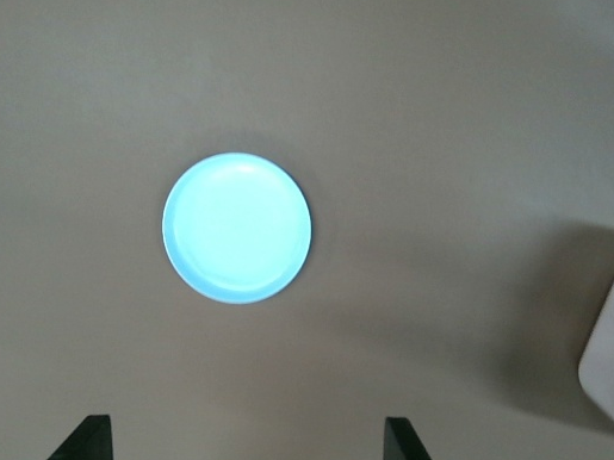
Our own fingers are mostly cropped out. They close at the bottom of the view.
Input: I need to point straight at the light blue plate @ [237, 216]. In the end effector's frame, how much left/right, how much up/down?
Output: Shift 3.9 centimetres to the left and 9.1 centimetres up.
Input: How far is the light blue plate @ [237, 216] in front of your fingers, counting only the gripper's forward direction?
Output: 42.7 centimetres in the pointing direction.
